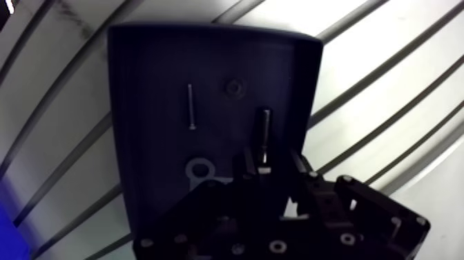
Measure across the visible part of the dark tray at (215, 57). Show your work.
Actual size ≈ 12.6 cm
Edges: (114, 128), (305, 128)
Apparent size = 305 - 114 = 191 px
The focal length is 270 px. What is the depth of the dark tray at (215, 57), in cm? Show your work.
Distance = focal length * actual size / apparent size = 270 * 12.6 / 191 = 17.8 cm
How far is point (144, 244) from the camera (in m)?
0.090
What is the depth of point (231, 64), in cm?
16.8
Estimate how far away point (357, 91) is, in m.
0.191
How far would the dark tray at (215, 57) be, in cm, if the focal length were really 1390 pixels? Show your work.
Distance = focal length * actual size / apparent size = 1390 * 12.6 / 191 = 91.7 cm
